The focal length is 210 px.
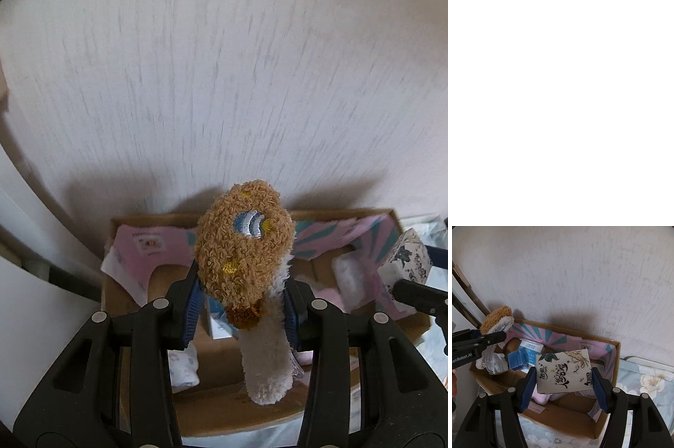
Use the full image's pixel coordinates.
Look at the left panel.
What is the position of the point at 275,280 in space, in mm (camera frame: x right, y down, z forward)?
(24, 27, 96)

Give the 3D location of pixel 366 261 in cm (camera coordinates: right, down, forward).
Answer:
(19.5, 5.2, 24.0)

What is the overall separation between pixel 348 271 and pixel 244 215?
220mm

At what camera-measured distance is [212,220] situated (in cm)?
10.4

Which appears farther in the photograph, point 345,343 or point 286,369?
point 286,369

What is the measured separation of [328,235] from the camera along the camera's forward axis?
22.3cm

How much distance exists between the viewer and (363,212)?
0.207 m

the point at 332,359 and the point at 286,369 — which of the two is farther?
the point at 286,369

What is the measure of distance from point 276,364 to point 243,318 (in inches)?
1.19

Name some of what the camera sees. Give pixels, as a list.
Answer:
- open cardboard box [416, 327]

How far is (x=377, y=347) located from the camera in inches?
1.86

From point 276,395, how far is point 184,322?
0.068 meters

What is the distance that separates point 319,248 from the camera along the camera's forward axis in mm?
244

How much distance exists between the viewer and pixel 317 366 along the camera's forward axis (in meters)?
0.046

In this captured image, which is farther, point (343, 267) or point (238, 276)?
point (343, 267)

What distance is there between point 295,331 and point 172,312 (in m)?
0.048

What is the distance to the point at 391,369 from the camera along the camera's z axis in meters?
0.037

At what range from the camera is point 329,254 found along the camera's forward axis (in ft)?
0.843
